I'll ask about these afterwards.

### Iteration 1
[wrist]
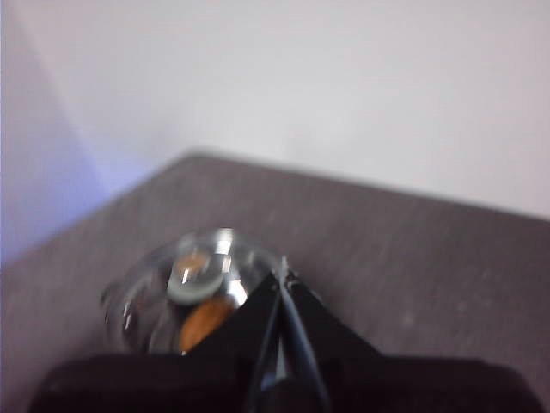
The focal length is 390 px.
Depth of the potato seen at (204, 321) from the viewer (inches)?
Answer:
19.8 inches

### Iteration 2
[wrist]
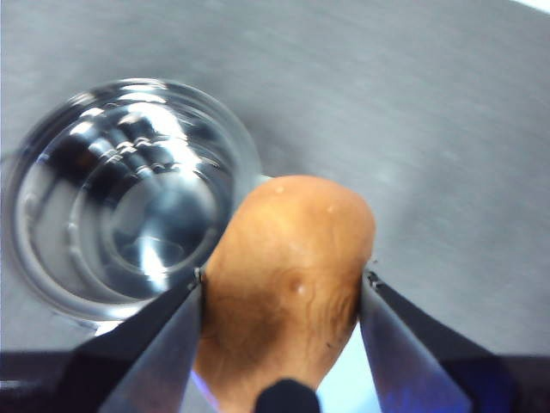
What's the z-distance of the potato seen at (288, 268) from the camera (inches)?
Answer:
4.4 inches
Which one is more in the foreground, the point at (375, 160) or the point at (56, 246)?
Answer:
the point at (56, 246)
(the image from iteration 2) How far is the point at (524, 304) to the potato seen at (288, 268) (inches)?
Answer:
17.4 inches
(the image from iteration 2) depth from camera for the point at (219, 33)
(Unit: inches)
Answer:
22.4 inches
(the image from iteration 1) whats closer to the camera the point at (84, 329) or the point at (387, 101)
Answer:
the point at (84, 329)
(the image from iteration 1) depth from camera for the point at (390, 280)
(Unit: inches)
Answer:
25.7 inches
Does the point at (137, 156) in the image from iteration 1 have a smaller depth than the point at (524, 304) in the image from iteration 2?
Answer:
no
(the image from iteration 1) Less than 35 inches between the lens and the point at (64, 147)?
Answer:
no
